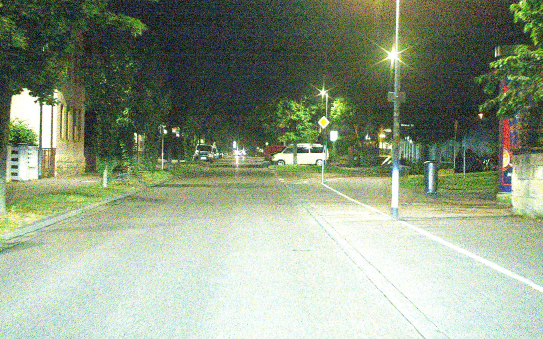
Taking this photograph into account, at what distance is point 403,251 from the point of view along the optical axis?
16.9 meters

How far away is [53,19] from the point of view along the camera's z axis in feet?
71.1

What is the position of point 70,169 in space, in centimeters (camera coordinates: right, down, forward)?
(-957, -2, 5433)

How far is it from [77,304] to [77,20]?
42.2 feet

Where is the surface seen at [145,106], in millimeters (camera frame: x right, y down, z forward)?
(-4399, -2197, 39925)

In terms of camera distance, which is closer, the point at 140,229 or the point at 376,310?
the point at 376,310

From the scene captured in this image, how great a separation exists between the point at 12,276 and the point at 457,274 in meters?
5.40

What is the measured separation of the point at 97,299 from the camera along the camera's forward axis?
11823 millimetres

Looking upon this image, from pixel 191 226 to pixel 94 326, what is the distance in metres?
13.4

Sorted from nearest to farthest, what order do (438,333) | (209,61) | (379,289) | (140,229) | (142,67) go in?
(438,333) → (379,289) → (140,229) → (142,67) → (209,61)

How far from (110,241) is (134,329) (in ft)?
31.7

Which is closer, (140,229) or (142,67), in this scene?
(140,229)

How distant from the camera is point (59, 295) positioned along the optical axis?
1199cm

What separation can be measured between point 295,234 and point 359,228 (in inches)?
54.8

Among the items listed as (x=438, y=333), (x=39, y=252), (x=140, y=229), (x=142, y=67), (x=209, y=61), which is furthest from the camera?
(x=209, y=61)

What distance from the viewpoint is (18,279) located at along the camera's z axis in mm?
13431

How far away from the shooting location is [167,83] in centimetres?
5795

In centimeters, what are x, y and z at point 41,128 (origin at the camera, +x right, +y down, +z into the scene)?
(-1076, -190, 5342)

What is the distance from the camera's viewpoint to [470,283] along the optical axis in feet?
42.0

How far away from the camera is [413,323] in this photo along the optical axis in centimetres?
1013

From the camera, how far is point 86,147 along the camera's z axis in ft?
195

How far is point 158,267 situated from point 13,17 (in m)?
7.36
